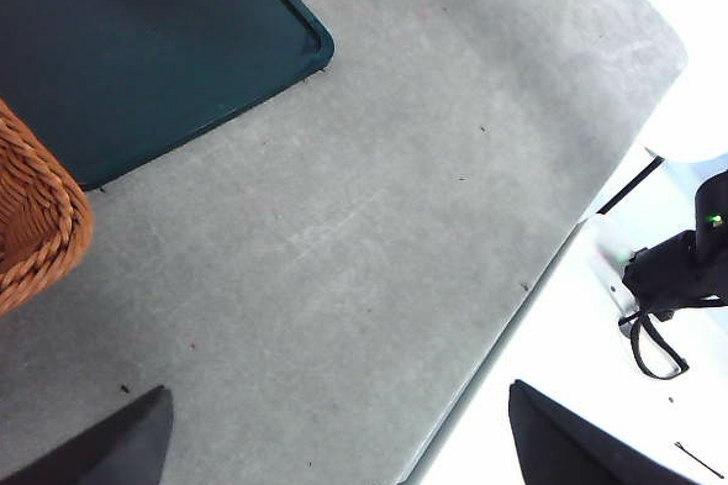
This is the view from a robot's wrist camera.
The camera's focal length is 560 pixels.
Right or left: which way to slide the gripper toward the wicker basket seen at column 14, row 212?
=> Looks like left.
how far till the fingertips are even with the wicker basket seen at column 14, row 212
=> 165 mm from the fingertips.
